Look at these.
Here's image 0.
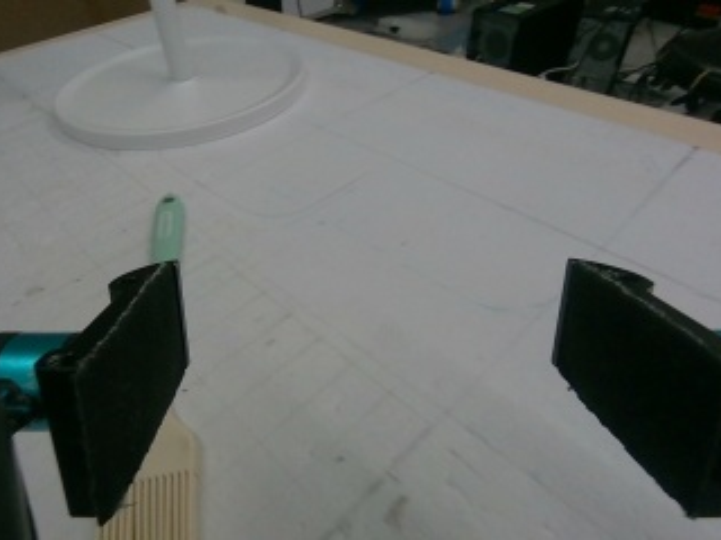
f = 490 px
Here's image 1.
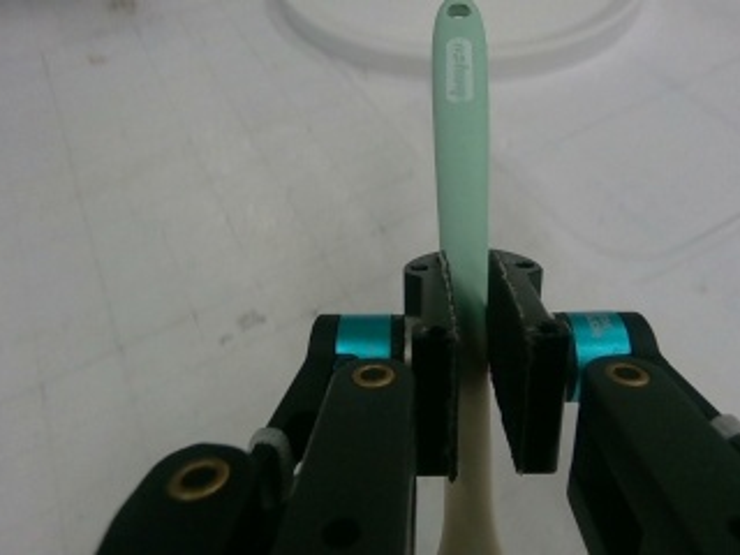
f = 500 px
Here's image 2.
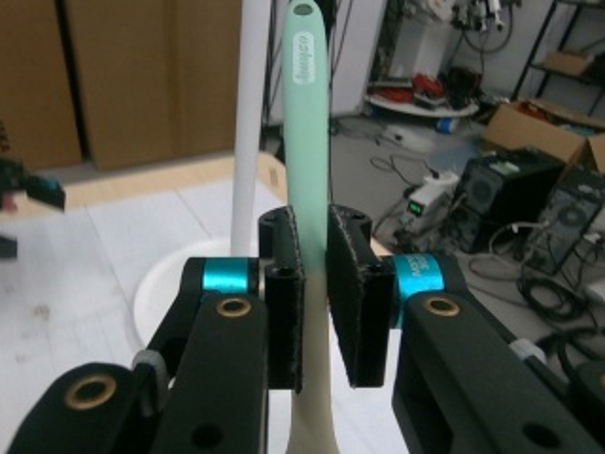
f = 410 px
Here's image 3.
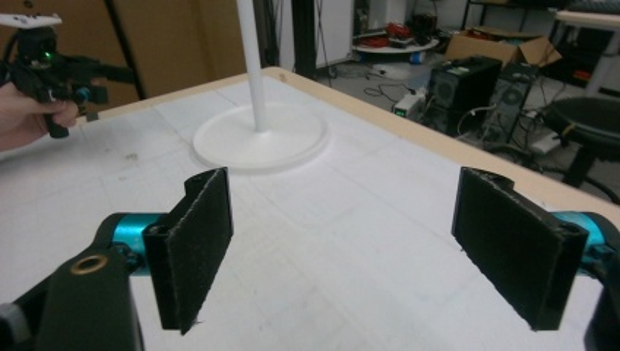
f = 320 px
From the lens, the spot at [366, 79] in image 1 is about twenty-four centimetres away.
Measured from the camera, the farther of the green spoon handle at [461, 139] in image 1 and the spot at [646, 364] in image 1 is the green spoon handle at [461, 139] in image 1.
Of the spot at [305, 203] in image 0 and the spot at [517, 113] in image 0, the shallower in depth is the spot at [305, 203] in image 0.
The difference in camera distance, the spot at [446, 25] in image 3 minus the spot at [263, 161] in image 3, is two hundred sixty-six centimetres.
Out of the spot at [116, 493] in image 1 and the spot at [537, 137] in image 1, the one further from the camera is the spot at [537, 137] in image 1.
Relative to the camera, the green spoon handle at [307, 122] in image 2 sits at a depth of ten centimetres.
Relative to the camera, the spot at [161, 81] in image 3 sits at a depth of one hundred eighty-five centimetres.
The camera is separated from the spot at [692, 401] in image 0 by seven centimetres.
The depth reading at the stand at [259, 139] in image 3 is forty-seven centimetres.
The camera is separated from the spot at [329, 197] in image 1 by twenty centimetres.
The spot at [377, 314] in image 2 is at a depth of eight centimetres.
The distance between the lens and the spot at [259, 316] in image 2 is six centimetres.
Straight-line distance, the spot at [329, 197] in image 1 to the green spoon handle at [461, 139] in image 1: ten centimetres.
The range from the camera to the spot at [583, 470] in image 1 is seven centimetres.
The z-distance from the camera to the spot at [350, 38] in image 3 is two hundred sixty-three centimetres.
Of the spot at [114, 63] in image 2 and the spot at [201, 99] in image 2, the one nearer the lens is the spot at [114, 63] in image 2.
